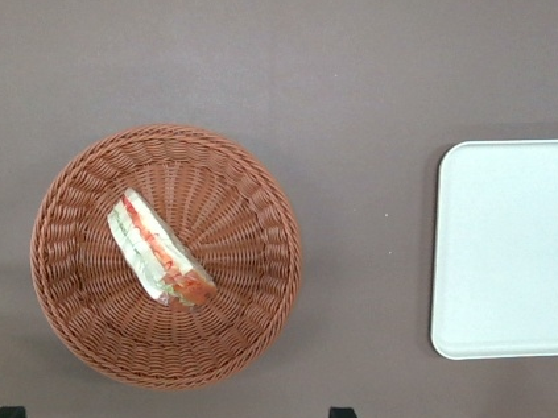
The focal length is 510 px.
Imagine wiping the image blank with a sideways stroke beginning at the right border. Does the sandwich vanish ahead of the centre point?
Answer:
no
If the gripper pulled the sandwich sideways toward itself, which way would the sandwich slide, right or left, from the camera's view?
Answer:
right
